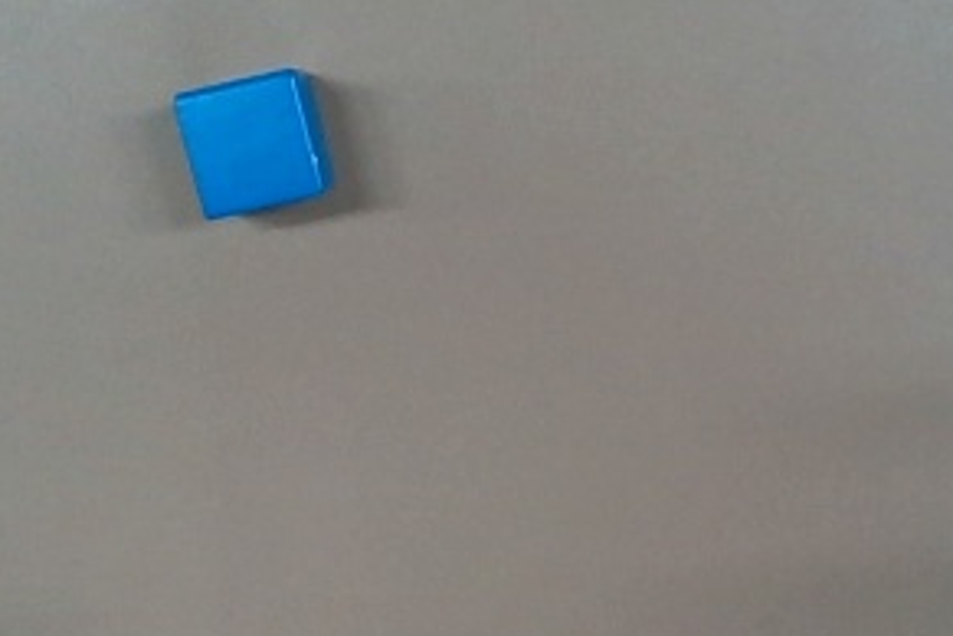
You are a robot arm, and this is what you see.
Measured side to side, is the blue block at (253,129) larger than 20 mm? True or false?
True

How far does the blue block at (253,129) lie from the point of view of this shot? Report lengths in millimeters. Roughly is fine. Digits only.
494

